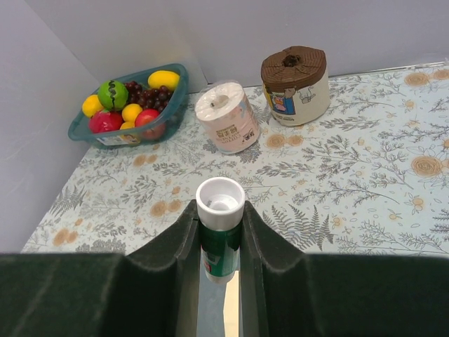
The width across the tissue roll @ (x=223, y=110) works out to 100 millimetres.
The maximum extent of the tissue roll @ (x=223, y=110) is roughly 143 millimetres.
